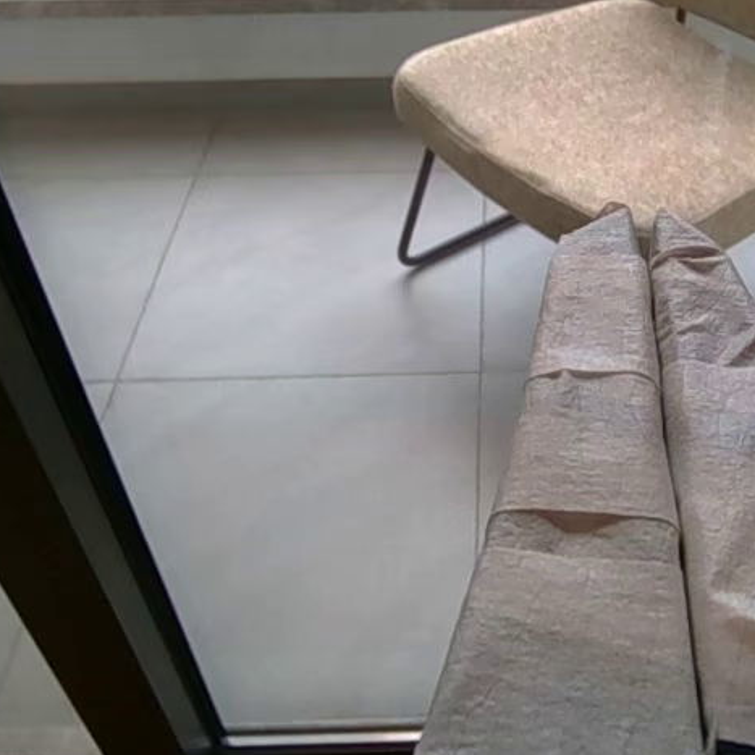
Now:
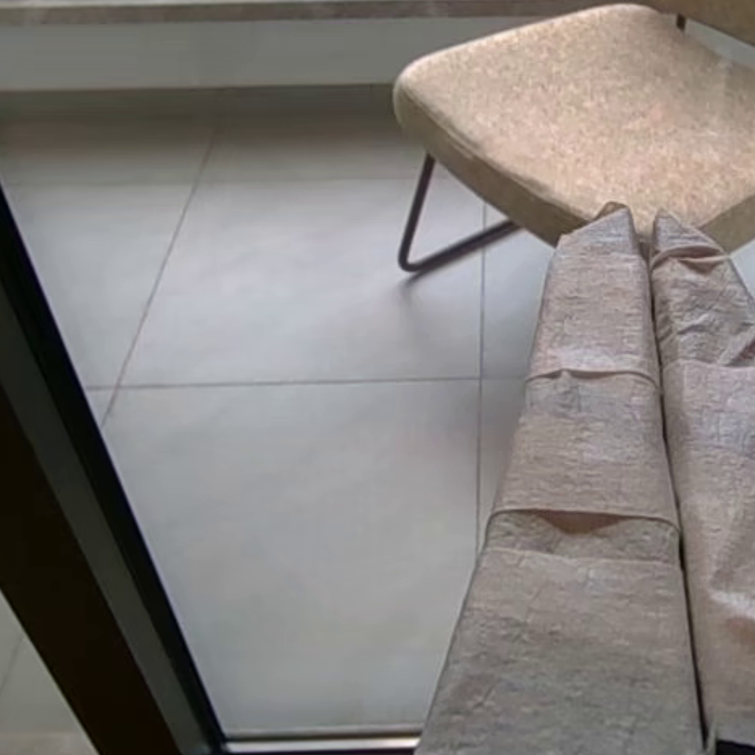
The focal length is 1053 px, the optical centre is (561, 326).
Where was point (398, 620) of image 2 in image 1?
[398, 613]
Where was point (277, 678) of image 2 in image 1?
[277, 671]
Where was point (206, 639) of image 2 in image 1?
[205, 633]
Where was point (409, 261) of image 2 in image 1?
[409, 255]
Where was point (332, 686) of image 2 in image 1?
[331, 680]
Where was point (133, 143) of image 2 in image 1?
[132, 136]
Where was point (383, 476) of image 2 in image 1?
[383, 470]
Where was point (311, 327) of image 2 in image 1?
[310, 321]
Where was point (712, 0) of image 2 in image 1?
out of view
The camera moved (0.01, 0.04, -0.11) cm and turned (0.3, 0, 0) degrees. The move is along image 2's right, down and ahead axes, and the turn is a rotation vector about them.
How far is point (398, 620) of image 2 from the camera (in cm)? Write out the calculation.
Match in image 1: (398, 613)
Lens distortion: small
With the camera's turn undone = (398, 613) rotated by (-0.3, 0, 0) degrees = (398, 619)
Parallax in y = 619 - 620 = -1 px, too small to triangulate
Depth ~ 138.4 cm
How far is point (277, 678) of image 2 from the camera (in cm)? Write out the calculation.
Match in image 1: (277, 671)
Lens distortion: small
With the camera's turn undone = (277, 671) rotated by (-0.3, 0, 0) degrees = (277, 677)
Parallax in y = 677 - 678 = -1 px, too small to triangulate
Depth ~ 132.0 cm
